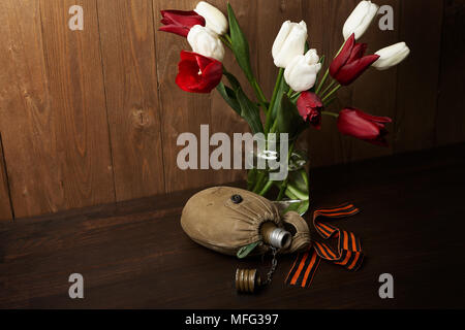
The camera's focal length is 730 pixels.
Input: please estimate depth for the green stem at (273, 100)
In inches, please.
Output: ~37.1 inches
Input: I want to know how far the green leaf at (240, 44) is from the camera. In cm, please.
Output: ~94.7 centimetres
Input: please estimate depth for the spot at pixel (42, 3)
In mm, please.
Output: ~968 millimetres
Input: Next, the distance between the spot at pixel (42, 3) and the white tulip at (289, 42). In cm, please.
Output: ~34.1 centimetres
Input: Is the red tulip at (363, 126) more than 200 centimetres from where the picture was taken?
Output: No
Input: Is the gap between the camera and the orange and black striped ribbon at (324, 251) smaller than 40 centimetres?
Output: No
